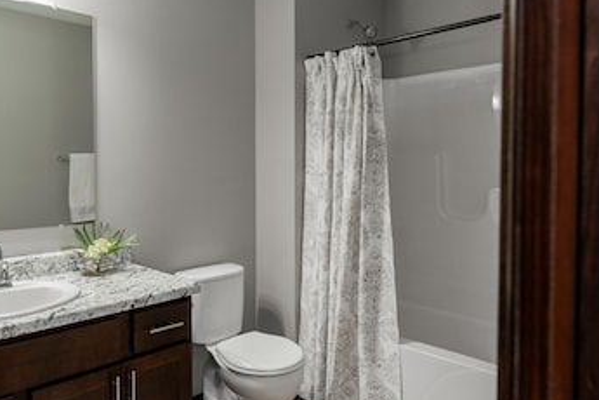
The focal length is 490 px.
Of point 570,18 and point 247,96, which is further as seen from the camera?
point 247,96

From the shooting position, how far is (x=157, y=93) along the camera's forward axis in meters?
2.42

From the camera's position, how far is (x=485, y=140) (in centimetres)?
281

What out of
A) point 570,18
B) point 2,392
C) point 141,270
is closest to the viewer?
point 570,18

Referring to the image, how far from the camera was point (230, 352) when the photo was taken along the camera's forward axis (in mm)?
2275

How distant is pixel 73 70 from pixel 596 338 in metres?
2.17

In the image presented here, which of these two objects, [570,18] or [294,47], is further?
[294,47]

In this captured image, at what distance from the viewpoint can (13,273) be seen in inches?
74.7

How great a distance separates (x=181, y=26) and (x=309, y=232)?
1.30 m

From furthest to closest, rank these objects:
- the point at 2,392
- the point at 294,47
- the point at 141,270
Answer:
the point at 294,47, the point at 141,270, the point at 2,392

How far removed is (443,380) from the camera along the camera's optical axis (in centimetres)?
234

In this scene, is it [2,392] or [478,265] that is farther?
[478,265]

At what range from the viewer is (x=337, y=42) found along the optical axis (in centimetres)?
299

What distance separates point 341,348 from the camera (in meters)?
2.60

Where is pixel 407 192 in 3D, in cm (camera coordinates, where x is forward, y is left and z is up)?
(313, -67, 5)

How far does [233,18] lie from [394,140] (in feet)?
4.06

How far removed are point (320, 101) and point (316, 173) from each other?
391 millimetres

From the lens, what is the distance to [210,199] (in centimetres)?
269

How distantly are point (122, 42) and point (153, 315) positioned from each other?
130 centimetres

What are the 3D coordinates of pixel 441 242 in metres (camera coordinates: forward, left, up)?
(3.01, -0.85, -0.25)

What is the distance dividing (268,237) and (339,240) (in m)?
0.52

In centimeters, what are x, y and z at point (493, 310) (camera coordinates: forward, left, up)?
(279, -106, -60)

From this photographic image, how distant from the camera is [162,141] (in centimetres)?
245
